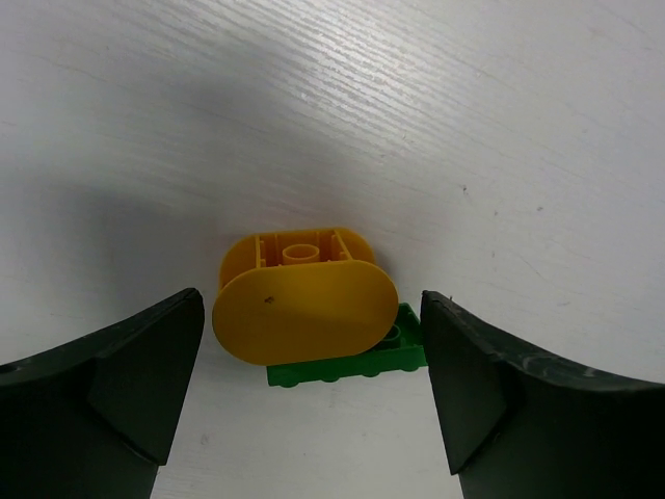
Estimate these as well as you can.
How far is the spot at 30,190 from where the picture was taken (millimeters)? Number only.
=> 138
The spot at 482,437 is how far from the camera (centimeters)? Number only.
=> 8.9
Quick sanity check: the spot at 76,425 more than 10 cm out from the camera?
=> No.
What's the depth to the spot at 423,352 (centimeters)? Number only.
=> 15.3
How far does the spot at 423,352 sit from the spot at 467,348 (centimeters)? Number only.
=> 5.7
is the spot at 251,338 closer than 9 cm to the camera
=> No.
